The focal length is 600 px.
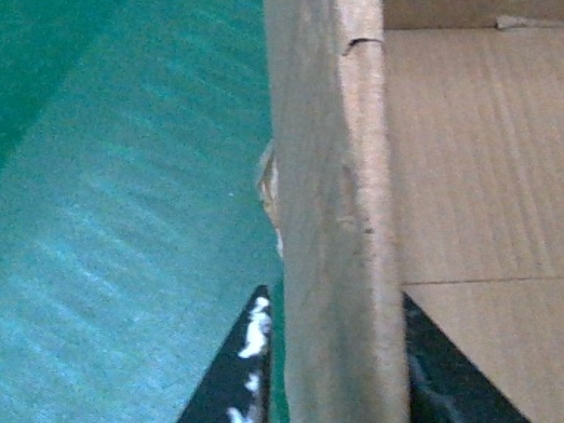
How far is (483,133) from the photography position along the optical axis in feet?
1.00

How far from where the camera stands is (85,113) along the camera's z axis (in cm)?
31.1

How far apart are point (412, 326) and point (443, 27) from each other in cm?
28.4

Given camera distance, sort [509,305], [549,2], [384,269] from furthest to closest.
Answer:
[549,2] > [509,305] > [384,269]

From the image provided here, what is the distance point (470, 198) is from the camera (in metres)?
0.29

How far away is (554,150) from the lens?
30.4cm

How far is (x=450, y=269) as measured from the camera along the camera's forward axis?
274 mm

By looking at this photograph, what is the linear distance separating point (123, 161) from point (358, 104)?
233 millimetres

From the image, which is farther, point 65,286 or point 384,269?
point 65,286

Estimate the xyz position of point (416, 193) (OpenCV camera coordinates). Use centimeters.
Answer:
(6.5, -0.9, 28.9)

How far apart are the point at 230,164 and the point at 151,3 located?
0.12 meters

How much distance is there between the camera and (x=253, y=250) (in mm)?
287

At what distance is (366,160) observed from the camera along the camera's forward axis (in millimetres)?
83

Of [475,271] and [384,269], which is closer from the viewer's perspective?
[384,269]

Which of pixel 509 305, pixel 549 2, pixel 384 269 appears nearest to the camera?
pixel 384 269

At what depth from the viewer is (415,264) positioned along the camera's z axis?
273 mm

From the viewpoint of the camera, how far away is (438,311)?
0.27 m

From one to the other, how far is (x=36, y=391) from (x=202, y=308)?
0.08m

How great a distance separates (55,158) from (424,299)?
192mm

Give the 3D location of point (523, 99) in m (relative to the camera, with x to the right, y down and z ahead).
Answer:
(0.128, -0.060, 0.315)

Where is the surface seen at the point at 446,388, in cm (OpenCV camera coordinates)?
(2.0, 2.1, 7.4)

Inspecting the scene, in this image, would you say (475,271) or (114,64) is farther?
(114,64)

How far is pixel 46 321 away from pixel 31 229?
0.05 metres
